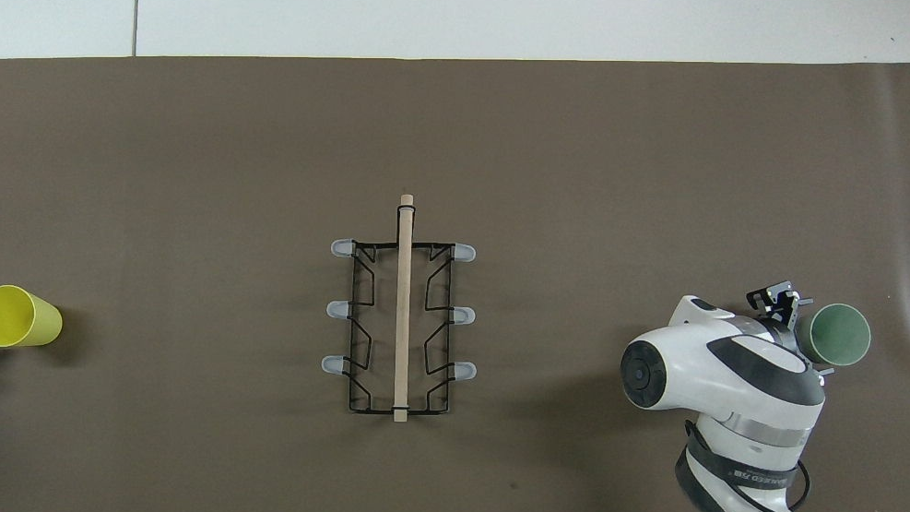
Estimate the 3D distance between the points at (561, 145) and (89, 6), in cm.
70.9
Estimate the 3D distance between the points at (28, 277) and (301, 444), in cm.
44.2
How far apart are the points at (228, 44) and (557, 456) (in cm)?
73.9
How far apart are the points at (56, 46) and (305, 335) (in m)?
0.556
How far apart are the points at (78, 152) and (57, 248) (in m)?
0.137
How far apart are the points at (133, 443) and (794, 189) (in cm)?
96.9
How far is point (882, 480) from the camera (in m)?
0.840
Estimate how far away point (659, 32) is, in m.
0.909
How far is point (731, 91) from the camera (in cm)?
88.8
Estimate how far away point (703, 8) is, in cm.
91.2
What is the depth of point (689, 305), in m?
0.757
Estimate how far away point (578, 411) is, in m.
0.843
